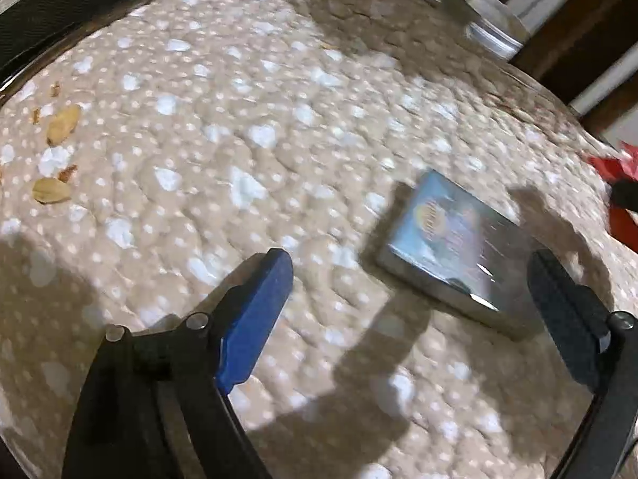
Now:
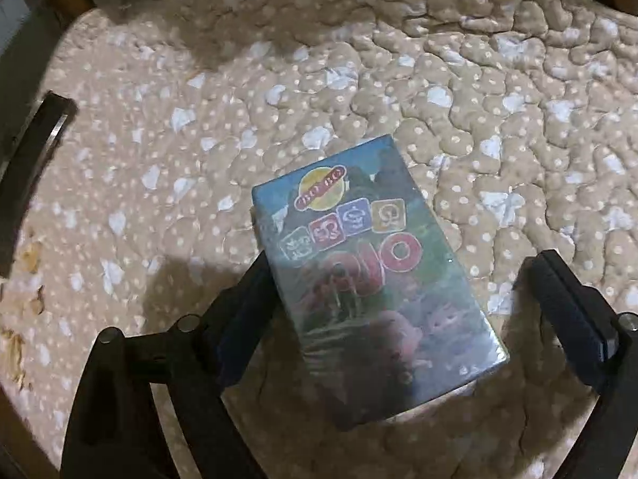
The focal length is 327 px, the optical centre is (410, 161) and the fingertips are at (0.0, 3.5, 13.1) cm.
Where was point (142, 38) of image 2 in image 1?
out of view
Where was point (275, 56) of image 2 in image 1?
[401, 73]
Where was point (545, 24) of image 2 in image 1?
[552, 128]
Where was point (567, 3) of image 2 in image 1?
[567, 120]
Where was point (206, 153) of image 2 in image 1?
[358, 118]
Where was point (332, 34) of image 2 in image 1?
[444, 80]
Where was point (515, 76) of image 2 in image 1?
[531, 151]
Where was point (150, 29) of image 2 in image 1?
out of view
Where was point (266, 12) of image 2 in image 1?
[401, 37]
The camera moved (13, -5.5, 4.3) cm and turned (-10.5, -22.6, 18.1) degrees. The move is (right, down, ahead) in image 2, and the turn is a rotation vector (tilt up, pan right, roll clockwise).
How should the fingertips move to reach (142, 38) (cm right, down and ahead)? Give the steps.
Same point in image 1: out of view, so can't triangulate
Depth by eye ~ 18.0 cm
Right of the camera ~ -21.3 cm
Down from the camera ~ -9.8 cm
From the fingertips = (right, down, depth) - fingertips = (-21.3, -9.8, 18.0) - (0.0, 3.5, 13.1) = (-21.3, -13.3, 4.9) cm
Between the fingers? no
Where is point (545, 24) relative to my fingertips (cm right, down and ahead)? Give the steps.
Same point in image 1: (552, 128)
Lens distortion: noticeable, but triangulation still works here
Corrected for the turn = (552, 128) rotated by (10.5, 22.6, -18.1) degrees = (725, -41)
Shift in x = 725 - 545 = 180 px
Pixels from centre = 725 - 410 = 315 px
Depth = (focal length * move right - pixels from centre * move ahead) / shift = (327 * 13 - 315 * 4.3) / 180 = (4251 - 1354.5) / 180 = 2896.5 / 180 = 16.1 cm
Right of the camera ~ 7.6 cm
Down from the camera ~ -7.7 cm
From the fingertips = (right, down, depth) - fingertips = (7.6, -7.7, 16.1) - (0.0, 3.5, 13.1) = (7.6, -11.2, 3.0) cm
Between the fingers? no
